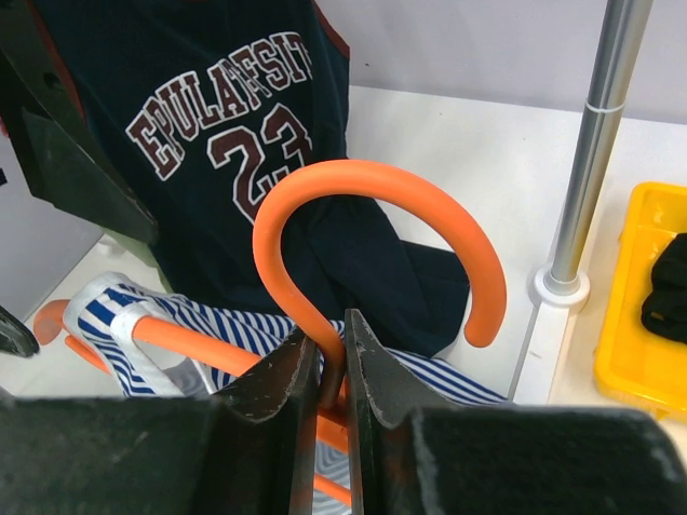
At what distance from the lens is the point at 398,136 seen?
2.247ft

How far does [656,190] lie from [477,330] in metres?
0.480

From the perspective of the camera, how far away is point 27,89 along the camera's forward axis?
0.178m

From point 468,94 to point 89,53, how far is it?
1.846ft

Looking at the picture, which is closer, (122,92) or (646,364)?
(122,92)

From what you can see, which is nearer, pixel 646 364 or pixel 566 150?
pixel 646 364

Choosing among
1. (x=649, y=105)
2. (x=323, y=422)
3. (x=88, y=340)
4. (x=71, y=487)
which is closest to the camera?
(x=71, y=487)

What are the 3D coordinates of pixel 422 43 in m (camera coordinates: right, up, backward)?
(0.127, 0.341, -0.674)

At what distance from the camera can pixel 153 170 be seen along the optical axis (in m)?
0.402

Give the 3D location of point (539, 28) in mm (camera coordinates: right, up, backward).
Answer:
(268, 313, -574)

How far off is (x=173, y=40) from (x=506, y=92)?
1.675 ft

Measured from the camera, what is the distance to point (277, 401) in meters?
0.074

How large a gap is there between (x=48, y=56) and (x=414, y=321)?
382 mm

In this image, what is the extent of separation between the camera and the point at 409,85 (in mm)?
748

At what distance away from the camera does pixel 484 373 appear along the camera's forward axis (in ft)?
1.456

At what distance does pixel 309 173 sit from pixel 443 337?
410 mm

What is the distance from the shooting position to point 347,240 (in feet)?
1.742

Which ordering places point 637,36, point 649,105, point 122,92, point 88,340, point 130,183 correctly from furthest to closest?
point 649,105 → point 130,183 → point 122,92 → point 637,36 → point 88,340

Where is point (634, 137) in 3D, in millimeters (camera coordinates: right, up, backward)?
(403, 166, -580)

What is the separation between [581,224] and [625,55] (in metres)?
0.153

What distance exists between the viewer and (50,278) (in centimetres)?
70.1

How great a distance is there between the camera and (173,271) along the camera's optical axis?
0.461m

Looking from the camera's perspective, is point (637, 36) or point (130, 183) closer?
point (637, 36)
